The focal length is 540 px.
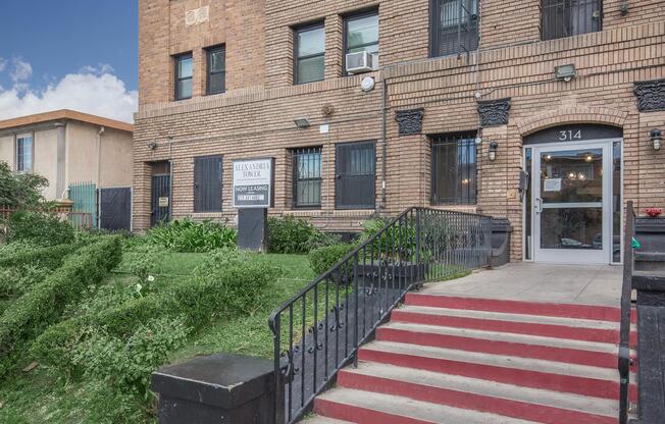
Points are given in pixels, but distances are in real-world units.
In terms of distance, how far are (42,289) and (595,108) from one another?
8.55m

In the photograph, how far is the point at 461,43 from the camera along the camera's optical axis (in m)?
10.3

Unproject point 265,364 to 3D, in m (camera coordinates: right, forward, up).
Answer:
(-0.47, 3.82, -1.08)

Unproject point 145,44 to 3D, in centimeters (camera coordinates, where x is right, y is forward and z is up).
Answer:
(-520, 1501, 466)

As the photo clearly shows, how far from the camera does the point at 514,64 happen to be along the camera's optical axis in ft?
31.1

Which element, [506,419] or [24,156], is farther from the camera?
[24,156]

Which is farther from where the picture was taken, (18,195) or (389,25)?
(18,195)

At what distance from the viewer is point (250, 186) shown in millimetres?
11062

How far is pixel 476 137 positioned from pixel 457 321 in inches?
217

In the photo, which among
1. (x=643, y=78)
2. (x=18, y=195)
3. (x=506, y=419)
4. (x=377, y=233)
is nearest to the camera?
(x=506, y=419)

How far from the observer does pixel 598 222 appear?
29.0 feet

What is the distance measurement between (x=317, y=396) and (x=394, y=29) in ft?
28.0

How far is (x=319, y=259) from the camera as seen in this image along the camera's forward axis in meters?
6.98

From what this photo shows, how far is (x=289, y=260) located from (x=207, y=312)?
3.55 metres

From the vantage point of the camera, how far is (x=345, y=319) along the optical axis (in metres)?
5.03

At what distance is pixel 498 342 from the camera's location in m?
4.66

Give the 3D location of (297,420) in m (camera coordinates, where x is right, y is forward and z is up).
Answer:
(-0.27, 4.14, -1.60)

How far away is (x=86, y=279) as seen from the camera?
7.57 meters

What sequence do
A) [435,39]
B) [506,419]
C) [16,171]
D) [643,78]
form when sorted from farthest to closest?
[16,171], [435,39], [643,78], [506,419]

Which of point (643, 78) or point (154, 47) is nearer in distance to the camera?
point (643, 78)

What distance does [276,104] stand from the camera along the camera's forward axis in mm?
12477

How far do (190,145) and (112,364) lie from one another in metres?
10.2

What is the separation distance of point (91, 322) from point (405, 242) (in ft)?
11.5
